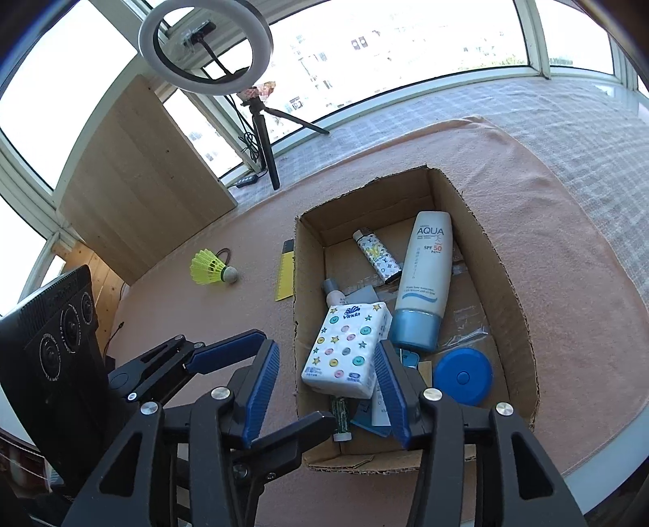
Operator: Tell me the distance from the viewpoint to point column 435, row 143. Use cm. Tell me briefly.
Robot: The depth at point column 435, row 143 is 33.7 cm.
Operator: For this image, is point column 310, row 154 less than 30 cm away from the camera? (yes/no)
Robot: No
Operator: is point column 185, row 99 nearer to camera compared to point column 461, row 165
(yes/no)
Robot: No
Operator: What depth does the camera see point column 464, row 184 at, in cm? Answer in a sentence.
Robot: The picture puts point column 464, row 184 at a depth of 27.6 cm.
Operator: Depth estimate for point column 270, row 323, please. Use cm. Answer in a sentence.
Robot: In this image, the depth of point column 270, row 323 is roughly 31.1 cm.
Operator: How distant is point column 270, row 323 from point column 464, row 184, in cm? Answer in a sentence.
Robot: Point column 464, row 184 and point column 270, row 323 sit about 31.3 cm from each other.
Operator: What is the distance between the camera and point column 177, row 388, in cm? Answer in a sentence.
Robot: The estimated depth of point column 177, row 388 from the camera is 12.8 cm.
